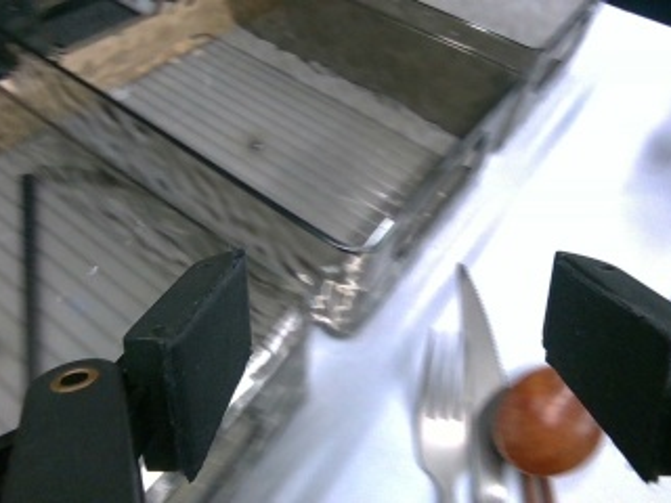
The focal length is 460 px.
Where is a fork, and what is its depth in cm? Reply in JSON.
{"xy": [443, 424], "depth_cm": 20.4}
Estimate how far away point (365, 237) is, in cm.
26.1
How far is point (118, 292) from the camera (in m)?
0.226
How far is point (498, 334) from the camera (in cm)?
23.6
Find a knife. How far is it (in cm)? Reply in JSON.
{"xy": [483, 382], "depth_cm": 21.7}
